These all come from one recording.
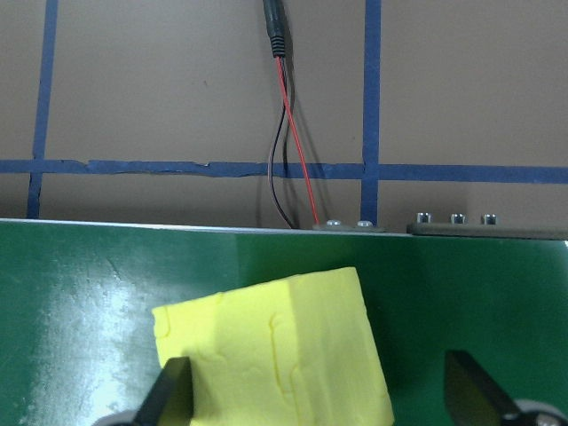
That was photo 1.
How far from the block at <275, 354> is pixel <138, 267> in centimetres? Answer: Roughly 10.5 cm.
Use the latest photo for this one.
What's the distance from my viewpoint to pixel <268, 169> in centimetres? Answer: Roughly 26.9 cm.
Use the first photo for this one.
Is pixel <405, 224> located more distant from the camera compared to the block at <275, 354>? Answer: Yes.
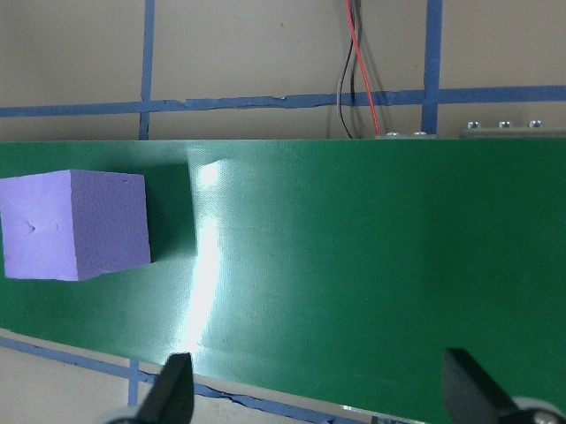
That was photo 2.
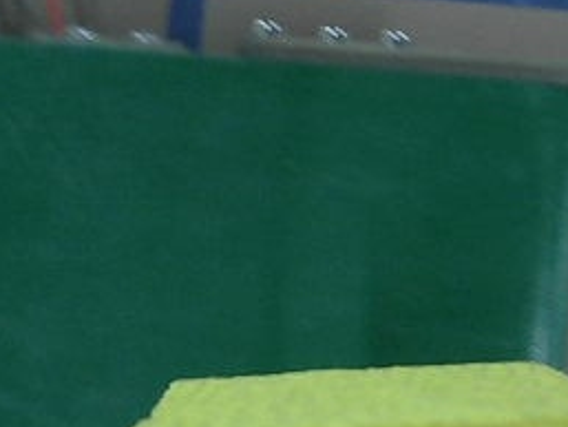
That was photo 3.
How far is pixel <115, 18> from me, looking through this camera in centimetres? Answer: Roughly 28.9 cm.
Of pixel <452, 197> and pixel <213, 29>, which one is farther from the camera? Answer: Pixel <213, 29>.
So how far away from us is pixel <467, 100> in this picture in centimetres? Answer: Roughly 22.1 cm.
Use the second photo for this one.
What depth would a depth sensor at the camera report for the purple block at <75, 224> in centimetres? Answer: Roughly 23.5 cm.
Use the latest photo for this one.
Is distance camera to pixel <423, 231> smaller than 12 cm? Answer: No.
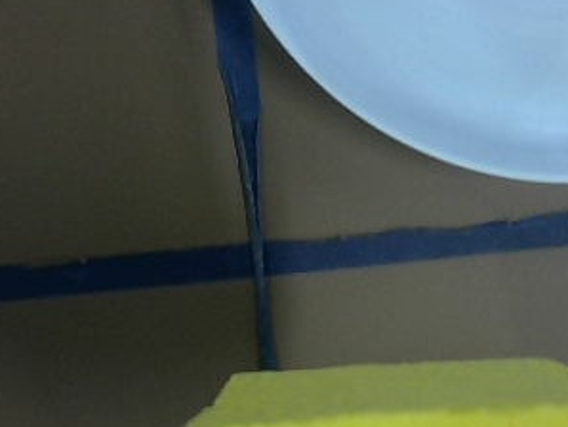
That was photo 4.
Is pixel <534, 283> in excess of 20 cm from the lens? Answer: Yes.
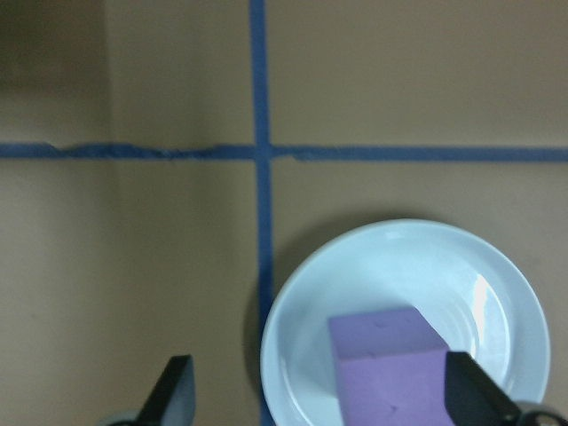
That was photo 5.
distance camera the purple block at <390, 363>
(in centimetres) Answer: Roughly 22.7 cm.
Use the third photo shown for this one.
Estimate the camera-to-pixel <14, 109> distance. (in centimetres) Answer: Roughly 21.9 cm.
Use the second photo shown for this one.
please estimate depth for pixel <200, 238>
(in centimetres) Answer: Roughly 26.7 cm.
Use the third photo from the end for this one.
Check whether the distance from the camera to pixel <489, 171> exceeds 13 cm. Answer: Yes.
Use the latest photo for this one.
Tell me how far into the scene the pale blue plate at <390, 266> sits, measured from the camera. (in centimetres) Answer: Roughly 27.4 cm.
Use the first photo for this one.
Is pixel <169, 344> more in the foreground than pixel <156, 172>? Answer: Yes.
